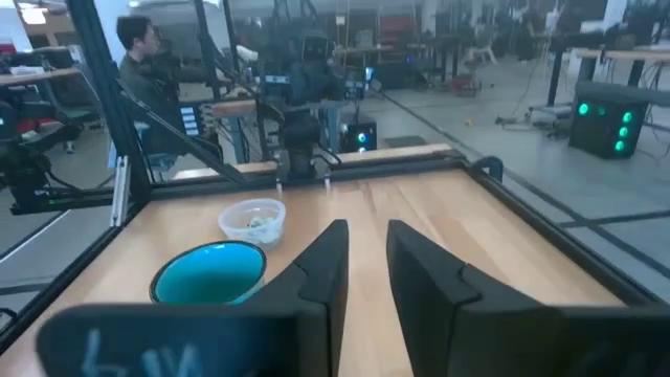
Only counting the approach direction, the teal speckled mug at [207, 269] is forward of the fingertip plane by 23.1 cm.
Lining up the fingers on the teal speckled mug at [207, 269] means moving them 15.5 cm left and 16.5 cm down.
